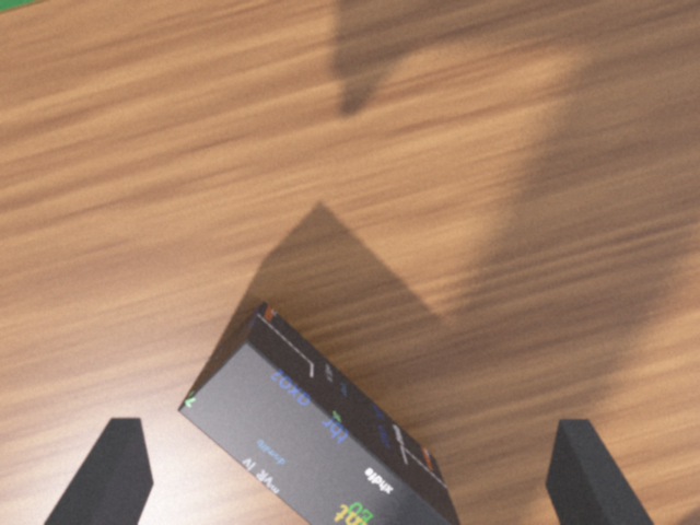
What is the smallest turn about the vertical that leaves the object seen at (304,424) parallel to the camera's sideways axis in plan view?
45 degrees
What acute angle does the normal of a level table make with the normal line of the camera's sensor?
10 degrees
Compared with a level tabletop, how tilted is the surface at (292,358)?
90 degrees
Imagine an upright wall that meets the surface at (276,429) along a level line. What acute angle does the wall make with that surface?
90 degrees
